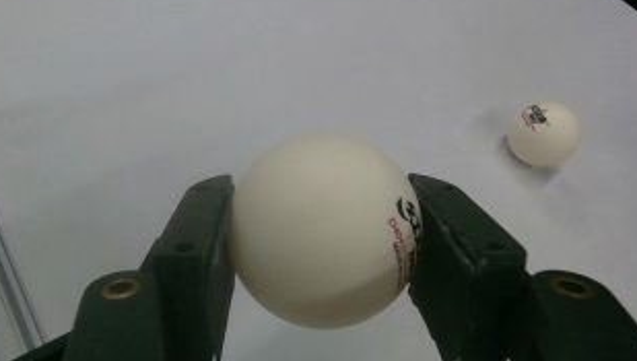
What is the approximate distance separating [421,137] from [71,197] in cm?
20.1

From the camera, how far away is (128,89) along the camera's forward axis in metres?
0.232

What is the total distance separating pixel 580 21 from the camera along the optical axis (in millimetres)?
440

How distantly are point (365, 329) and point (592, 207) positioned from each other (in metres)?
0.187

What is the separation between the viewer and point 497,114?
323 mm

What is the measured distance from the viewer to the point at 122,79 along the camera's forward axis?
9.21 inches

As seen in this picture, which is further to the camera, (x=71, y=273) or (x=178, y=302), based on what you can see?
(x=71, y=273)

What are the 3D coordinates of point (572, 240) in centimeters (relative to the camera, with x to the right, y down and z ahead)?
(14.9, 3.5, 27.8)

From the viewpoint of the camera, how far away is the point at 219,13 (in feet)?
0.942

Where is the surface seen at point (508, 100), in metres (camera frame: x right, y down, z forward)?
(0.135, -0.058, 0.336)

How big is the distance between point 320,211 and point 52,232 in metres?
0.160

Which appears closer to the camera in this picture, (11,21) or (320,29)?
(11,21)

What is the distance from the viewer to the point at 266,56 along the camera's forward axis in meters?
0.280

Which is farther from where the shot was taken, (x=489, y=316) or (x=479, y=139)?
(x=479, y=139)

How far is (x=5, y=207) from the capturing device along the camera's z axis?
178 millimetres

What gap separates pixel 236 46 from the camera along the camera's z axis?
27.6 centimetres
